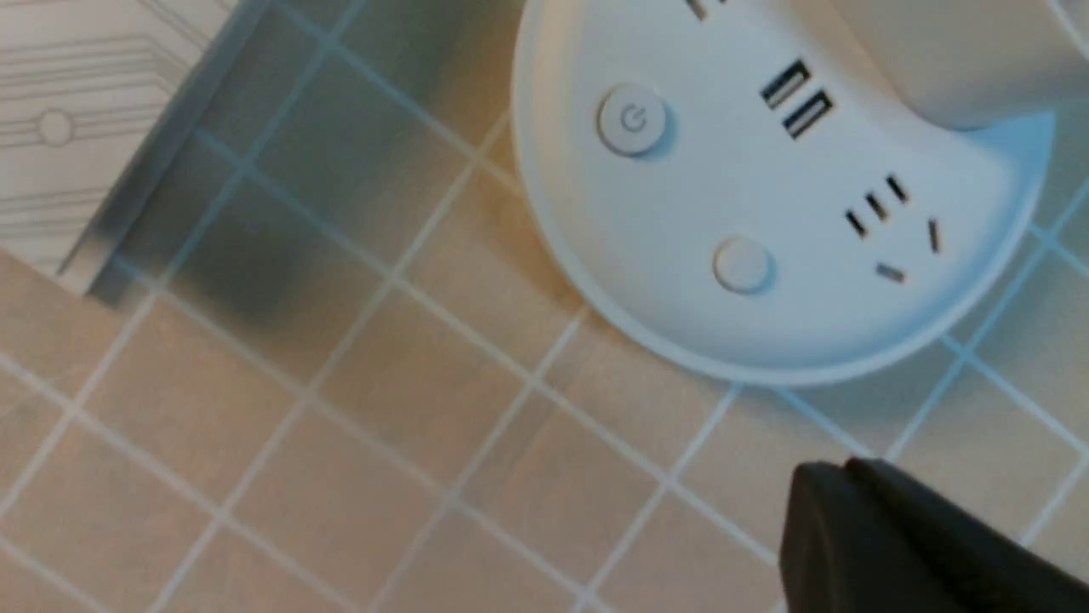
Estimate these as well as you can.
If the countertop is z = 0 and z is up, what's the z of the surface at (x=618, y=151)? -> Around 3.2 centimetres
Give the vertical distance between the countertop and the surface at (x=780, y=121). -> Around 3.1 centimetres
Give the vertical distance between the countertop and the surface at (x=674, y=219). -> Around 3.1 centimetres
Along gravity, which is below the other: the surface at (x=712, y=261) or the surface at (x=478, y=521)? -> The surface at (x=478, y=521)
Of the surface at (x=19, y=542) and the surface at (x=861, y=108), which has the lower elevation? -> The surface at (x=19, y=542)
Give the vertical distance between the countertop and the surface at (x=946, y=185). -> Around 3.1 centimetres
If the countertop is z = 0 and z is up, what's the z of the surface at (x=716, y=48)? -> Around 3.1 centimetres
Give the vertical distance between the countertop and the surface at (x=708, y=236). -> Around 3.1 centimetres
